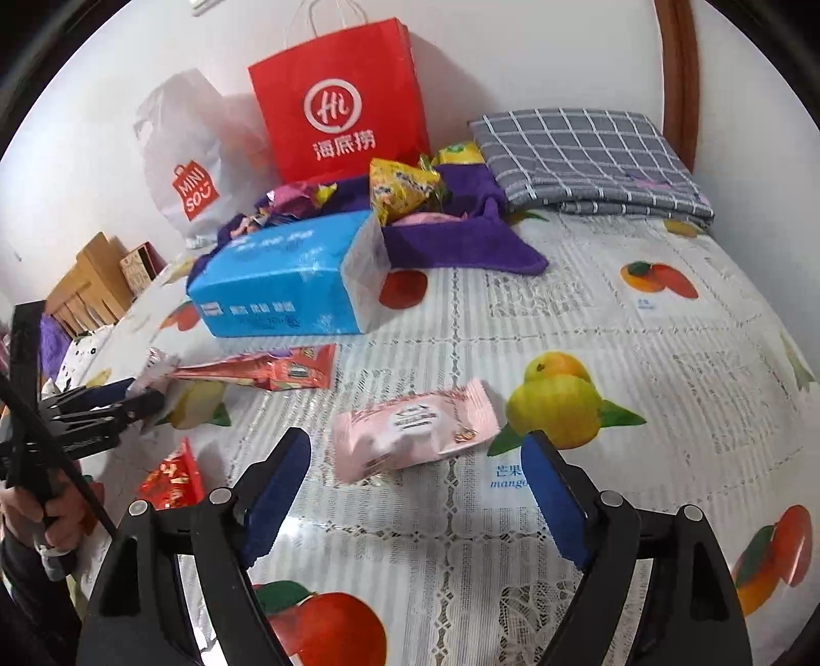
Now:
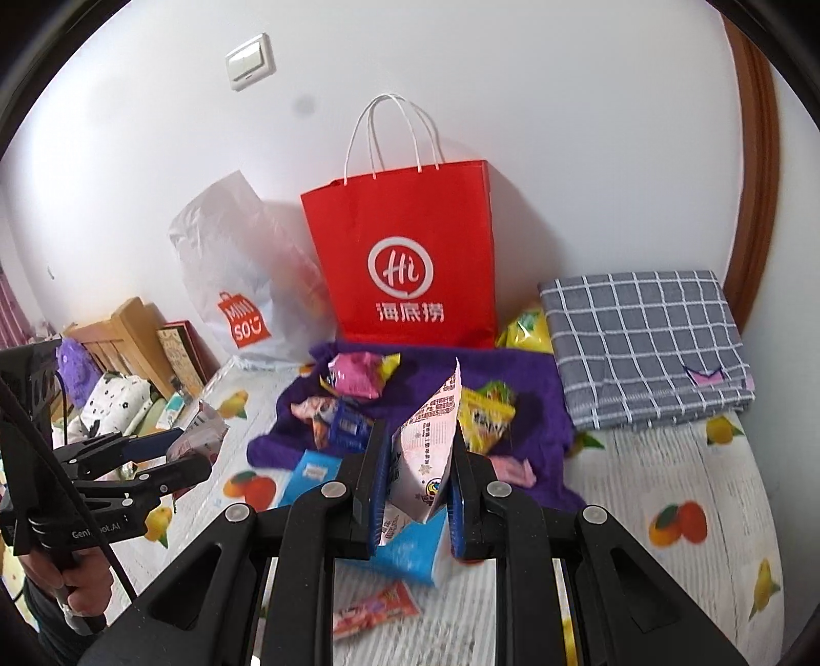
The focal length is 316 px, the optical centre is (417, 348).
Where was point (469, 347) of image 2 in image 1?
hidden
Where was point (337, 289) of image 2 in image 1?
[279, 139]
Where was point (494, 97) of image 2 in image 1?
out of view
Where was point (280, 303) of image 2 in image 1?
[228, 162]
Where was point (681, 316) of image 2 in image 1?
[616, 142]
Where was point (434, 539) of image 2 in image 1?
[347, 241]
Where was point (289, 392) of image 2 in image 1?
[230, 224]
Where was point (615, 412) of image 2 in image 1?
[552, 187]
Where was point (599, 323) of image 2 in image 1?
[529, 140]
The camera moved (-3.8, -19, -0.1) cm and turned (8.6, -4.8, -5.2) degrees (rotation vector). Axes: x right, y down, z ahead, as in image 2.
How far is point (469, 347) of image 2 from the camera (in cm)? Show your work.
Same point in image 1: hidden, so can't triangulate
Depth by eye ≈ 43.5 cm
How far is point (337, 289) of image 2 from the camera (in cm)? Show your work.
Same point in image 1: (279, 139)
Lens distortion: too large to triangulate
Depth by eye ≈ 42.7 cm
